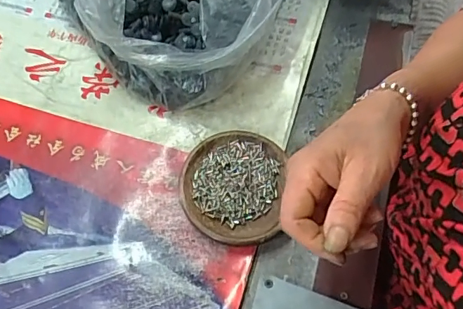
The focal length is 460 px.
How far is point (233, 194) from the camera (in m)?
0.45
